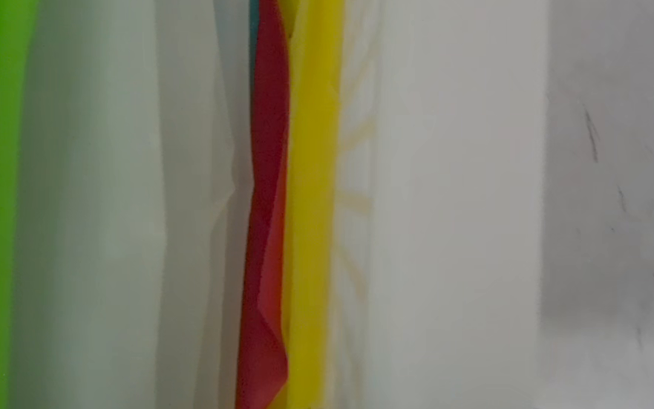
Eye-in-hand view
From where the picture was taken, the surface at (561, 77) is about 5.7 inches away.
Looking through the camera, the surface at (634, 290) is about 5.5 inches away.
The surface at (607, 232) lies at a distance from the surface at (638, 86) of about 1.8 inches.
